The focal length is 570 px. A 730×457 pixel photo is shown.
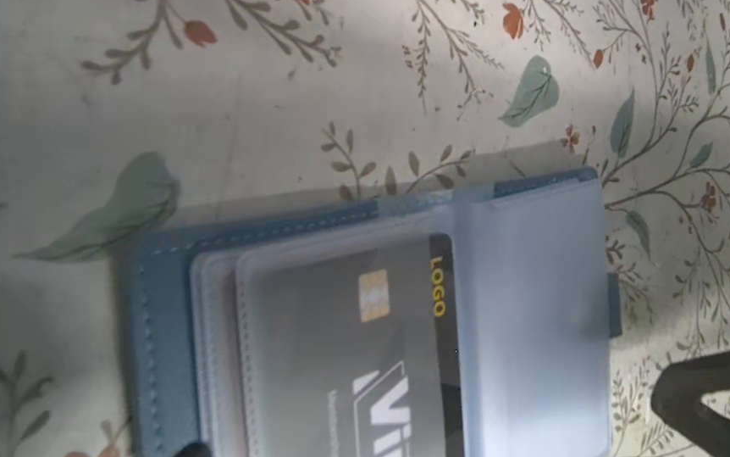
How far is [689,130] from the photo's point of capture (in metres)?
0.261

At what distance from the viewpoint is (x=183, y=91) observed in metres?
0.133

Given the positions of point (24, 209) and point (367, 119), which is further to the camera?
point (367, 119)

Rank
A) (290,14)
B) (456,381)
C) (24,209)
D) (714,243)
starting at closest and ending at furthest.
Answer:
(24,209) → (290,14) → (456,381) → (714,243)

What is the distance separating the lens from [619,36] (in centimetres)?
22.3

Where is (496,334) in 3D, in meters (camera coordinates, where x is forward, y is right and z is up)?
(0.172, 0.041, -0.029)

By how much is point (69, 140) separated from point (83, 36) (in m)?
0.019

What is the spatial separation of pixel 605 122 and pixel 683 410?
0.353 feet

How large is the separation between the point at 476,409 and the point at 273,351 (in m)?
0.067

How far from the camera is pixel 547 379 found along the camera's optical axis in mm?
188

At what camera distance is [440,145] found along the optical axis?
0.564ft

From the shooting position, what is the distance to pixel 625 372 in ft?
0.767

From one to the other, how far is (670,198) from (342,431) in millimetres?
192

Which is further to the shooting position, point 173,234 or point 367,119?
point 367,119

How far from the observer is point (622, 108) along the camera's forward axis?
8.89 inches

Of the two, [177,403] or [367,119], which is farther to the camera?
[367,119]

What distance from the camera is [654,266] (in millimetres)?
245

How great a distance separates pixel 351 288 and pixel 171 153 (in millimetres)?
49

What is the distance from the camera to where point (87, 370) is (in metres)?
0.129

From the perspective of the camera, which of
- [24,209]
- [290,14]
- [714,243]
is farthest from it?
[714,243]

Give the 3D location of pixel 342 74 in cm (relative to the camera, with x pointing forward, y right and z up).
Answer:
(15.3, -0.5, 3.8)

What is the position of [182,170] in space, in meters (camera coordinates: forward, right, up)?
(0.134, -0.037, 0.013)

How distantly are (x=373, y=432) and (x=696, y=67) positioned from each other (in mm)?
239
